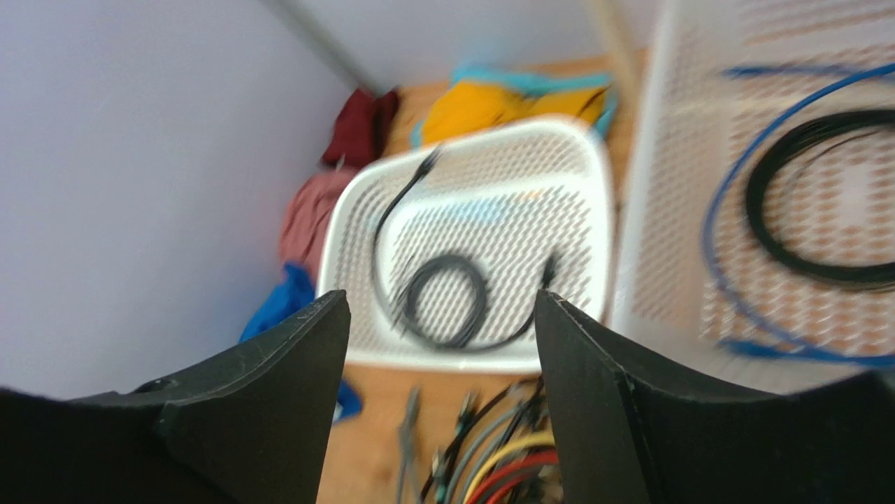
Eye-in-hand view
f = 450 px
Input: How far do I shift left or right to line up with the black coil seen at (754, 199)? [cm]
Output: 26.1 centimetres to the right
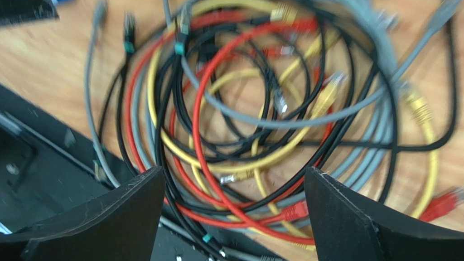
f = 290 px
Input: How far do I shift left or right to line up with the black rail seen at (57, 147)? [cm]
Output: 24.5 centimetres to the left
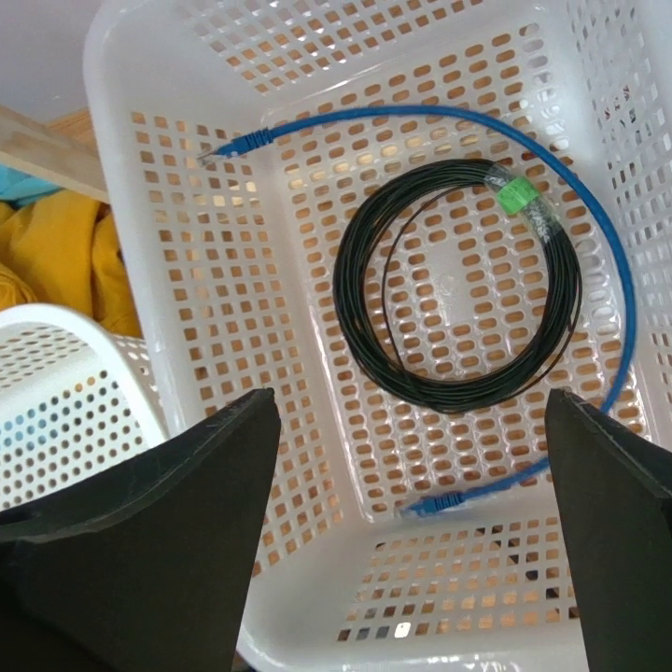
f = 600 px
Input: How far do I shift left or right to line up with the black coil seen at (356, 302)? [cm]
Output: 3.3 centimetres to the left
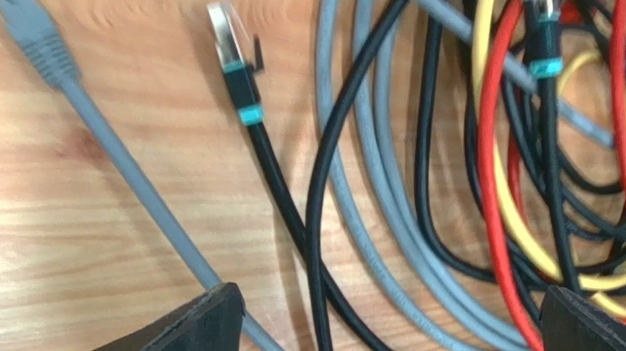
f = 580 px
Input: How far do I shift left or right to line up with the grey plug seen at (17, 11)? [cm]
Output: 11.9 centimetres to the left
